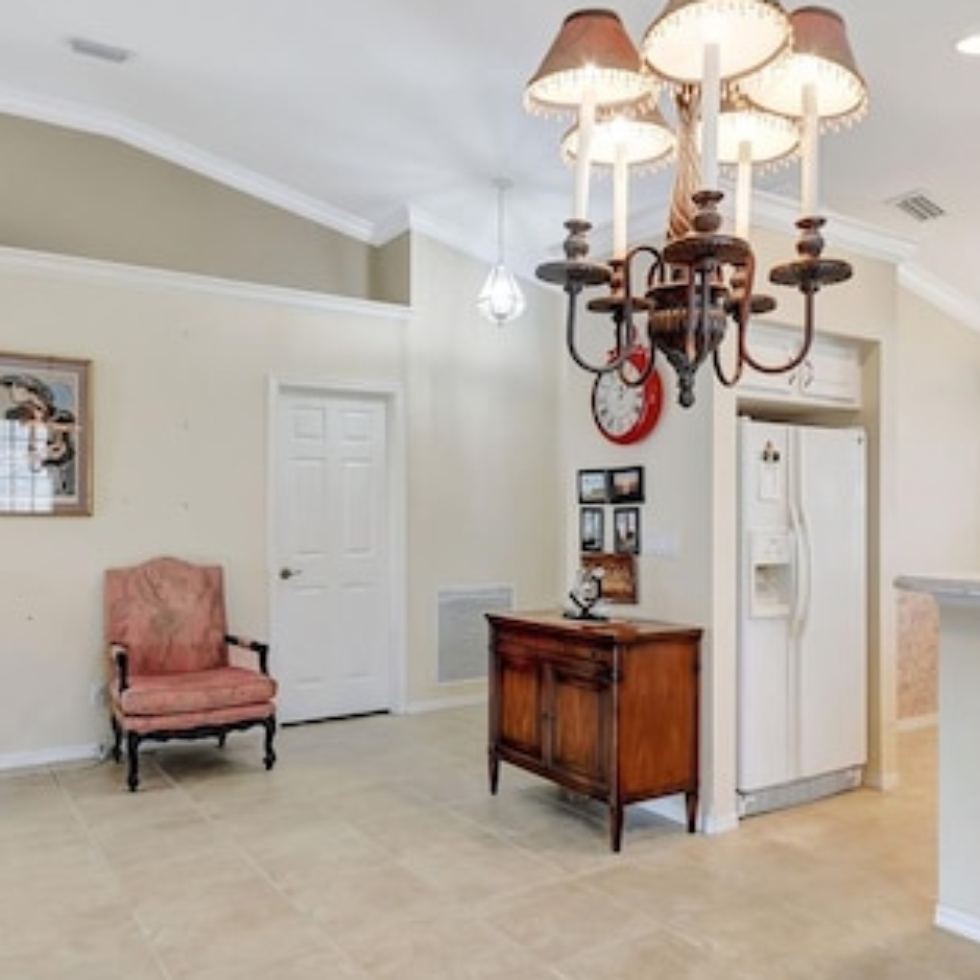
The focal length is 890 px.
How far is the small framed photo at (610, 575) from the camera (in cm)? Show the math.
Edge pixels: (580, 566), (639, 567)
Actual size ≈ 27.1 cm
Size in pixels = √((639 − 580)² + (567 − 566)²) = 59 px
Depth = focal length × actual size / size in pixels = 890 × 27.1 / 59 = 408.8 cm
